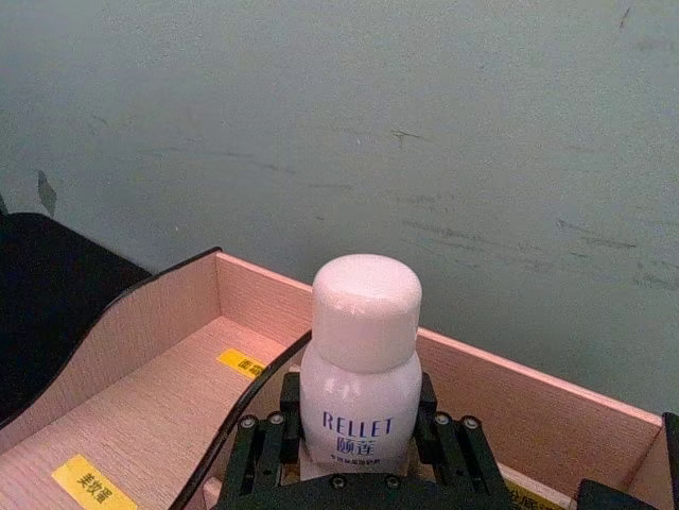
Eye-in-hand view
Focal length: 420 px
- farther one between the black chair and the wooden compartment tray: black chair
